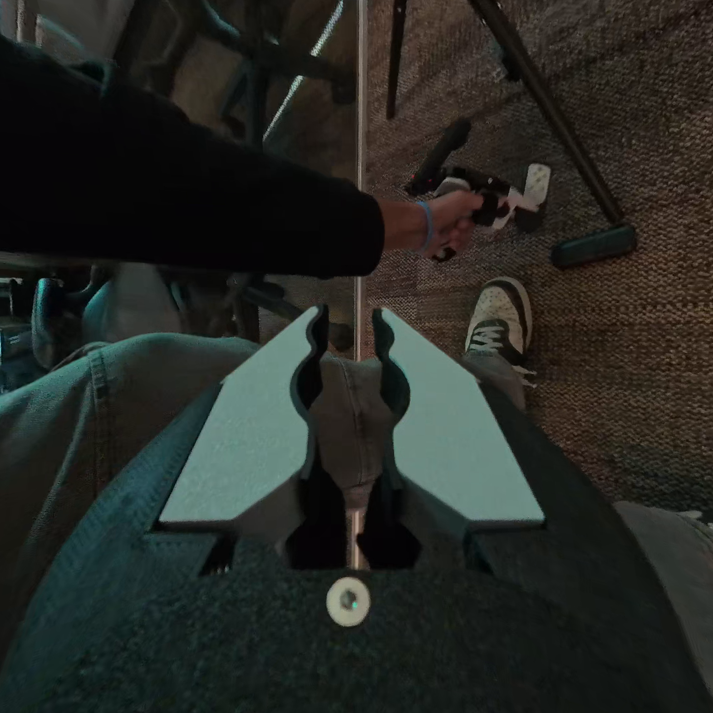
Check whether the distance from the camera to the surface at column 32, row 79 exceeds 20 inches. No.
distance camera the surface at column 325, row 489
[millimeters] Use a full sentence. The surface at column 325, row 489 appears at a camera distance of 271 millimeters.
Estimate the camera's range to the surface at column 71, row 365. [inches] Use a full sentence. The camera is separated from the surface at column 71, row 365 by 8.7 inches.
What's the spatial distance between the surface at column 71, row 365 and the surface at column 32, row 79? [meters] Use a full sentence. The Euclidean distance from the surface at column 71, row 365 to the surface at column 32, row 79 measures 0.160 meters.
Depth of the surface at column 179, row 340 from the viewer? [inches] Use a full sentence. The depth of the surface at column 179, row 340 is 10.2 inches.
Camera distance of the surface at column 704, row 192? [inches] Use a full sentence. From where the picture was taken, the surface at column 704, row 192 is about 18.2 inches away.
